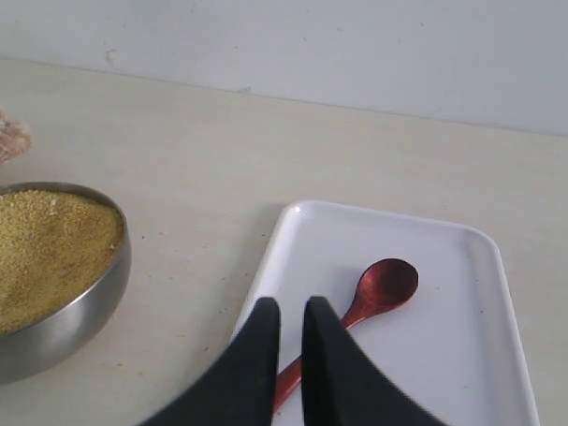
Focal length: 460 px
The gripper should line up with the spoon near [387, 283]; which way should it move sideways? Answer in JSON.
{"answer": "right"}

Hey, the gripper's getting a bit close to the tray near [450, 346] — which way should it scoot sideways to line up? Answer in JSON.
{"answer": "right"}

